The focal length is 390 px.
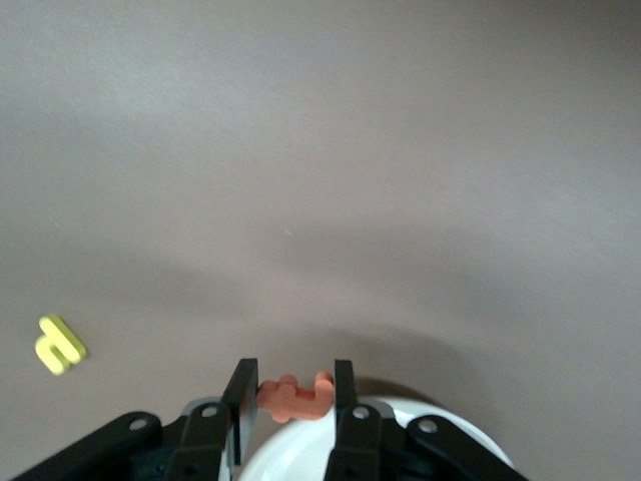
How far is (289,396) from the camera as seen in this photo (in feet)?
0.50

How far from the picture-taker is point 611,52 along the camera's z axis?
225 mm

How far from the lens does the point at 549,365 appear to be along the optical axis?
0.26m

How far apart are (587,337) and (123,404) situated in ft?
1.04

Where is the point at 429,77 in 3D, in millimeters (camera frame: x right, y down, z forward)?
(62, -97, 227)

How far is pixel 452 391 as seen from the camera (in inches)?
10.32

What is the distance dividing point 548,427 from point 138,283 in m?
0.29

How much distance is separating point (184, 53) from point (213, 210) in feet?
0.30

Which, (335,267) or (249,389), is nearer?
(249,389)

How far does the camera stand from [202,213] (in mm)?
240

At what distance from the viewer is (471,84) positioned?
8.95 inches

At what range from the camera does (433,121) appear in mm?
231

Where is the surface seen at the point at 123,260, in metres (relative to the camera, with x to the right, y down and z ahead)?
(-0.127, 0.011, 0.245)

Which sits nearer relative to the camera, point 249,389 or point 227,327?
point 249,389

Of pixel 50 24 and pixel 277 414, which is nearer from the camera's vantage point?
pixel 277 414

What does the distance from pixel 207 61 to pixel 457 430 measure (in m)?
0.22

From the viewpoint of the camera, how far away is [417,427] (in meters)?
0.11
